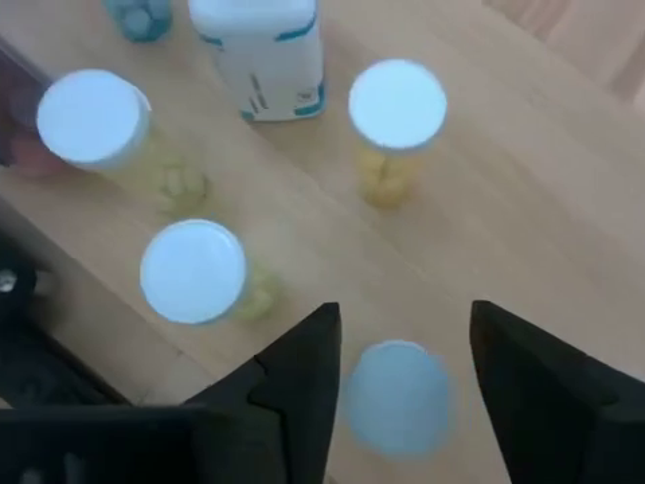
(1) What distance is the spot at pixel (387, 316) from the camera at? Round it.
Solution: It's roughly 7 in from the lens.
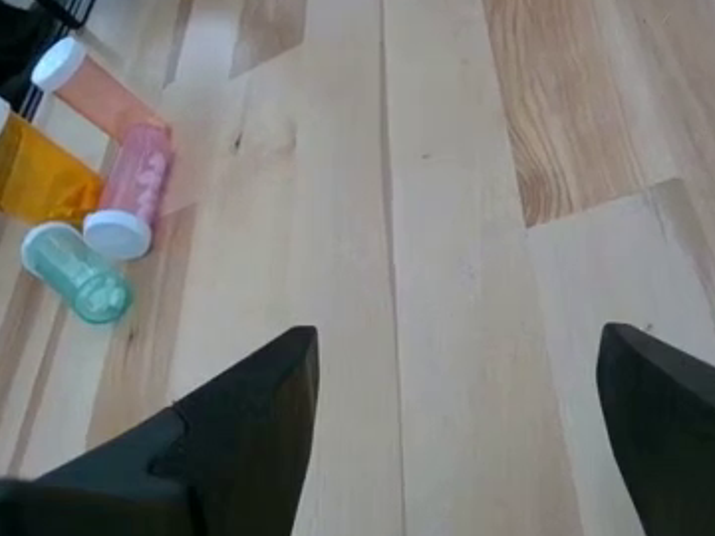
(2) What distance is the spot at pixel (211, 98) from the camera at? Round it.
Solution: It's roughly 13 in from the lens.
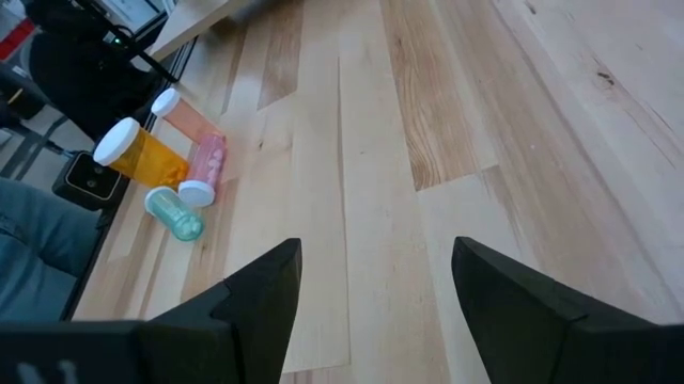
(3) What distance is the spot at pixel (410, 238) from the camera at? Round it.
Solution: It's roughly 7 in from the lens.
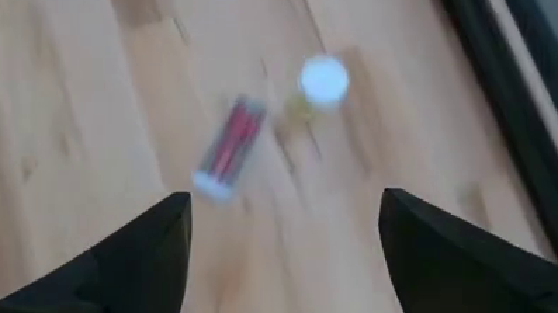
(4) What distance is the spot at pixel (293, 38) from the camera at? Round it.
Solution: It's roughly 12 in from the lens.
